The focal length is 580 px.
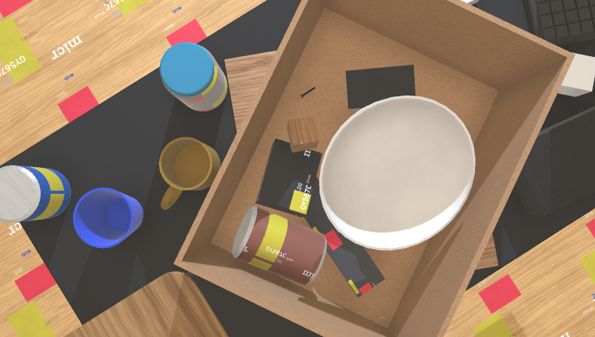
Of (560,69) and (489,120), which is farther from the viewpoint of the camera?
(489,120)

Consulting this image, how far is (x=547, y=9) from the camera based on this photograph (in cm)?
85.2

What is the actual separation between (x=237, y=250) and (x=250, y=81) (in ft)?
0.858

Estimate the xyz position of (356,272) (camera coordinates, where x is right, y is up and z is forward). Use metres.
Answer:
(0.082, -0.146, 0.813)

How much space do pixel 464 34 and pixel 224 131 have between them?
14.31 inches

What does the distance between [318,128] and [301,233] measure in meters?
0.175

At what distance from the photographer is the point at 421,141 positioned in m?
0.720

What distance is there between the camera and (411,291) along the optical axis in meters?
0.815

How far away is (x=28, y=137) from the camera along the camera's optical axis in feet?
5.801

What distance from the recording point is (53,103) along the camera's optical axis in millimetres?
1772

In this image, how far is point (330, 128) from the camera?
0.859 m

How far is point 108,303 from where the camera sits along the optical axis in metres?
0.851

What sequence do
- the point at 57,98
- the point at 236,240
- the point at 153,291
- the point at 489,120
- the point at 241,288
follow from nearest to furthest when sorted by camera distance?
the point at 241,288 < the point at 153,291 < the point at 236,240 < the point at 489,120 < the point at 57,98

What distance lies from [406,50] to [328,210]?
1.039 ft

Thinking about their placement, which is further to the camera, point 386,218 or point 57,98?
point 57,98

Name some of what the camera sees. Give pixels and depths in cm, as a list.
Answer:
- cube (302,134): 76.1 cm
- can (31,193): 74.7 cm
- cup (106,217): 84.9 cm
- mug (186,167): 85.5 cm

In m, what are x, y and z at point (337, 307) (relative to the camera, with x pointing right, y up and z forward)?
(0.057, -0.196, 0.820)

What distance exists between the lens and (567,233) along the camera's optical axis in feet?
5.782
